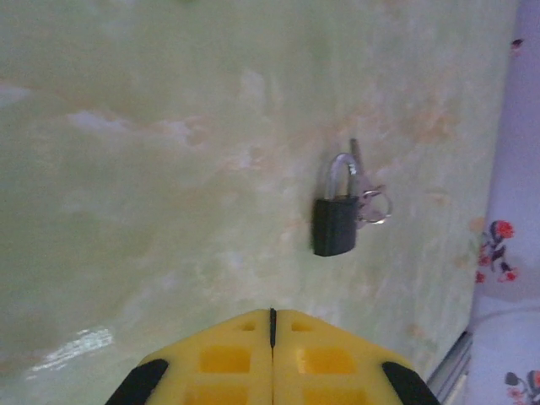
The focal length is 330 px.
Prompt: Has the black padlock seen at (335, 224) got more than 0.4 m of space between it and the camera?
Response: no

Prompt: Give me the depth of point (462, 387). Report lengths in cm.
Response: roughly 60.3 cm

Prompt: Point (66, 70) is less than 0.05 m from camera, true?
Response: no

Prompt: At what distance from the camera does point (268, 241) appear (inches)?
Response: roughly 5.7 in

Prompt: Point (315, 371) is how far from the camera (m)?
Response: roughly 0.064 m

